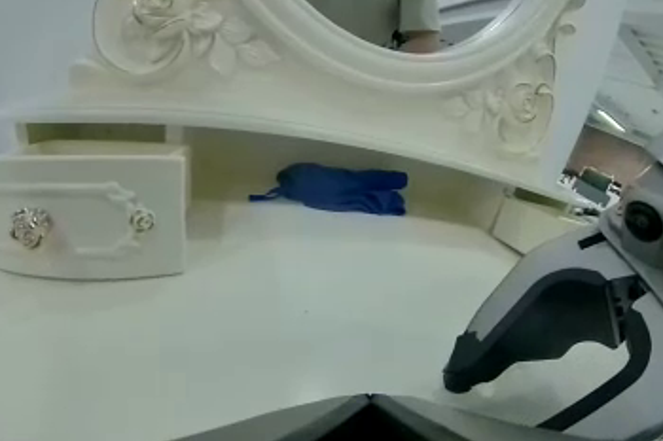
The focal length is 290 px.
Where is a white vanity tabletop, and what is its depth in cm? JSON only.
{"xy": [144, 356], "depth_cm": 11.4}
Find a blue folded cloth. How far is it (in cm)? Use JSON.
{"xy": [330, 188], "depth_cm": 32.0}
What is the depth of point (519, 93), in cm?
38.5
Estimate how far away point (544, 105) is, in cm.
41.5
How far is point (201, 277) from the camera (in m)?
0.172
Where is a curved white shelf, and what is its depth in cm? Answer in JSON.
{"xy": [279, 127], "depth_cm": 22.3}
